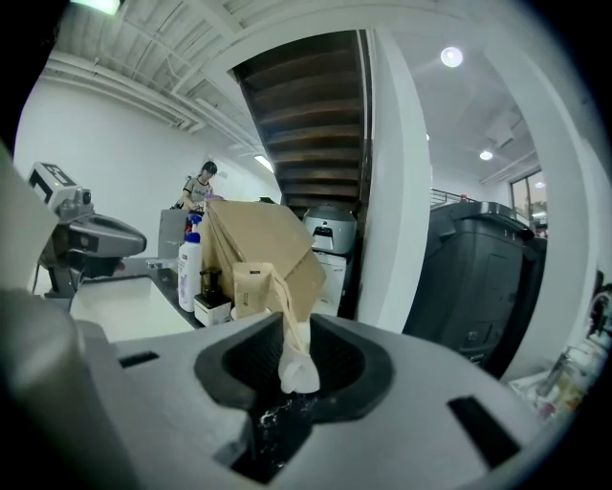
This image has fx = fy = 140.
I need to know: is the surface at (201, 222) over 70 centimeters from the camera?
no

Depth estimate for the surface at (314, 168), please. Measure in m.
I'd estimate 1.876 meters.

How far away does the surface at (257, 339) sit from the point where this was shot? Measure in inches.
The depth is 2.9 inches.

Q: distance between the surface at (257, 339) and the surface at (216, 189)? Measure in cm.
The distance is about 308.6 centimeters.

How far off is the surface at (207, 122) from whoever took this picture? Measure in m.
1.551 meters, roughly.

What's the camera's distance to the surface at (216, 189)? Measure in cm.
It's 247.4 centimeters away.

